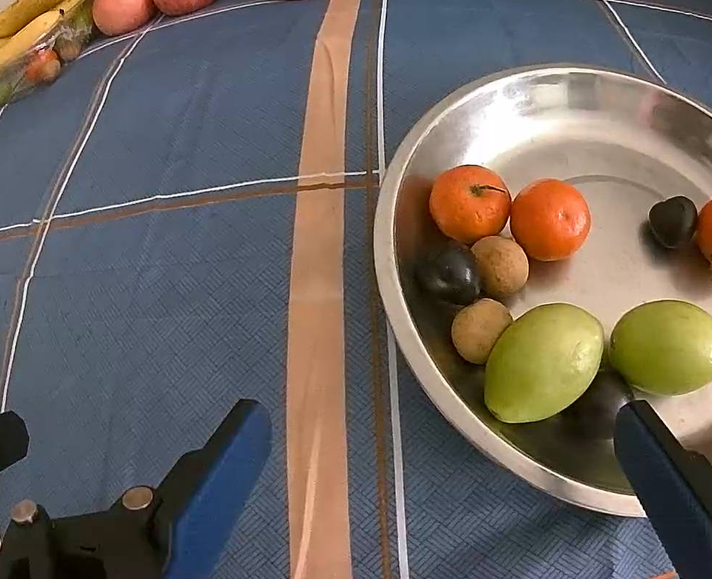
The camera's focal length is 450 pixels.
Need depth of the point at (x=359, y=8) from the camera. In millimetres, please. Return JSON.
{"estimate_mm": 309}
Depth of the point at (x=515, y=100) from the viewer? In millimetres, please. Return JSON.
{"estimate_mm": 216}
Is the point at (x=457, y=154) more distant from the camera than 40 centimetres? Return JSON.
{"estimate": false}
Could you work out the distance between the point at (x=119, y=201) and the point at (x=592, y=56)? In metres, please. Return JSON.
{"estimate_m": 0.338}
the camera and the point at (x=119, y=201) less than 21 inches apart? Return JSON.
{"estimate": true}
